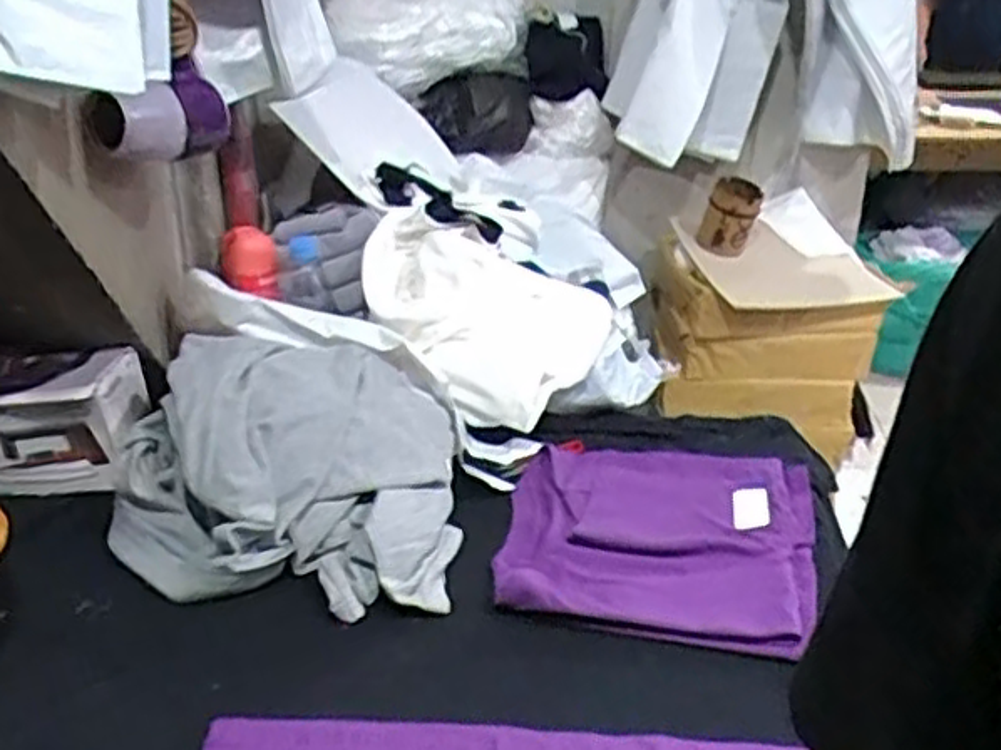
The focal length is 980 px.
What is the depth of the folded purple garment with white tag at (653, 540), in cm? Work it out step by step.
Endpoints: (493, 556), (818, 613)
Actual size ≈ 31.8 cm
Size in pixels = sqrt((818 - 493)^2 + (613 - 556)^2) = 330 px
Depth = focal length * actual size / size in pixels = 980 * 31.8 / 330 = 94.4 cm
